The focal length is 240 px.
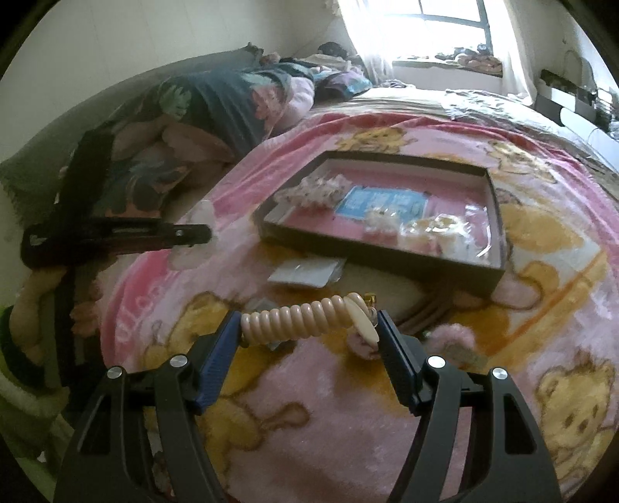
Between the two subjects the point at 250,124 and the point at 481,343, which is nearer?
the point at 481,343

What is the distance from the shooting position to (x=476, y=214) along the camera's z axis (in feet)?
0.865

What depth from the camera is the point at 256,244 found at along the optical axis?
0.323 m

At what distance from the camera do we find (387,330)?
9.3 cm

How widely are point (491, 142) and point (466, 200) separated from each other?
1.148 ft

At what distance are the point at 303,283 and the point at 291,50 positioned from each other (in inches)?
112.82

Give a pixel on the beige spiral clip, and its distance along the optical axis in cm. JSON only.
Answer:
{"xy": [298, 319], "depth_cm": 11.5}

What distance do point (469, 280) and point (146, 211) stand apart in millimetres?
585

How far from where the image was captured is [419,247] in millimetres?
235

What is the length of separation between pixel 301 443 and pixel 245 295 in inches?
6.52

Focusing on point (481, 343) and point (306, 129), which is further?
point (306, 129)

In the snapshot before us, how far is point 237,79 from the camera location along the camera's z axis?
48.9 cm

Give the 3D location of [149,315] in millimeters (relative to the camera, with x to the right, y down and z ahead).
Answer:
(-215, 84, 265)

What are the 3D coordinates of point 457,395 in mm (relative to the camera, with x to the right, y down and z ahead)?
(45, 42, 51)

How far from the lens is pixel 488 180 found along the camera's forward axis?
272mm

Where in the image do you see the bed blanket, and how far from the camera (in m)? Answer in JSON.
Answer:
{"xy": [310, 426], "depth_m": 0.140}

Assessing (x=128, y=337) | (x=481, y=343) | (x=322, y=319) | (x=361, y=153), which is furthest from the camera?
(x=361, y=153)

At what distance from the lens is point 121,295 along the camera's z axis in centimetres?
28.9

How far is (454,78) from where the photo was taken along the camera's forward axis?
5.429 feet
